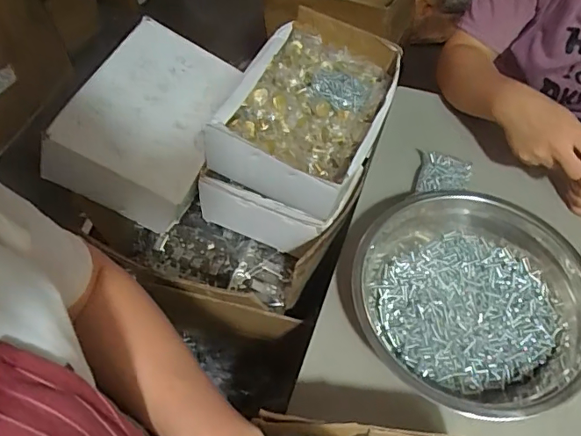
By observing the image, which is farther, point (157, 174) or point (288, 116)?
point (288, 116)

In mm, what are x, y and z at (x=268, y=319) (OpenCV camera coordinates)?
(-28, 133, 665)

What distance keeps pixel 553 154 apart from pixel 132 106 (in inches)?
22.00

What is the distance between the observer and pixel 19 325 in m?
0.24

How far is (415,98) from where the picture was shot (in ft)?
2.48

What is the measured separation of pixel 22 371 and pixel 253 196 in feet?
1.52

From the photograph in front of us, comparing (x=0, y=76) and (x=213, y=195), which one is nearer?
(x=213, y=195)

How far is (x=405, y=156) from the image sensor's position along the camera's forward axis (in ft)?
2.33

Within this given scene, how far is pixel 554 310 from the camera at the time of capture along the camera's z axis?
0.54 m

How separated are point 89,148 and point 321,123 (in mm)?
323

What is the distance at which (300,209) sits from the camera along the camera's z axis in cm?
65.1

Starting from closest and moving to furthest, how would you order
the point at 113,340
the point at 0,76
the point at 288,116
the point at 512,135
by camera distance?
the point at 113,340, the point at 512,135, the point at 288,116, the point at 0,76

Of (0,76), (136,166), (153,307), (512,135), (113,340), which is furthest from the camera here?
(0,76)

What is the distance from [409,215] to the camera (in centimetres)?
58.3

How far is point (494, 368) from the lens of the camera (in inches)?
20.59

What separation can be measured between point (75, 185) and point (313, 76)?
1.241 ft

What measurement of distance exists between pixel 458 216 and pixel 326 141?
232 millimetres

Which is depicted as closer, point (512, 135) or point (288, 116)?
point (512, 135)

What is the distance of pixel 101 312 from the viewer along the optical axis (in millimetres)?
394

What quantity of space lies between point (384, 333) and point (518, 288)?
0.17 metres

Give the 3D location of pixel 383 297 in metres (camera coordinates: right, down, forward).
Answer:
(0.105, 0.090, 0.563)

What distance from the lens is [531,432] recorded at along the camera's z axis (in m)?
0.49

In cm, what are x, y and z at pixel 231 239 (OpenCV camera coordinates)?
(-9.1, 3.2, 76.6)
